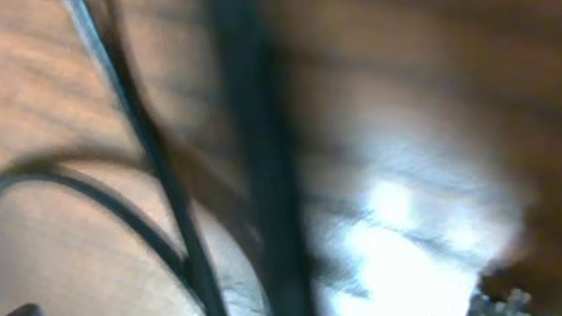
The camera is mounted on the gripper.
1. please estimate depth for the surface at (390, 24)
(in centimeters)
8.5
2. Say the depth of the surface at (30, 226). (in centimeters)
14.0
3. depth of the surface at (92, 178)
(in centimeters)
12.4
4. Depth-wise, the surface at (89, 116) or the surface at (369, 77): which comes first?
surface at (369, 77)
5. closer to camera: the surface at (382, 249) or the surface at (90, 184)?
surface at (382, 249)
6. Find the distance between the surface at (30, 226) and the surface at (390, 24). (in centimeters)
11.7
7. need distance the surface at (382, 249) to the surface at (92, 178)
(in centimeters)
7.5
